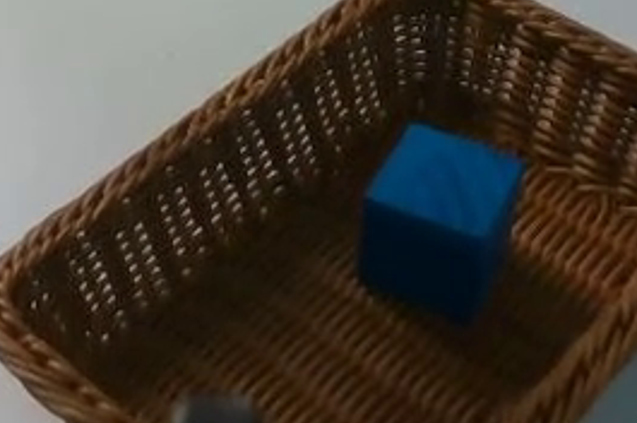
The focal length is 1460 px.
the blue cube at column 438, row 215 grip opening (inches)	2
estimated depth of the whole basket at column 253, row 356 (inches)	23
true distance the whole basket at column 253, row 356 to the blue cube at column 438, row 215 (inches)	4
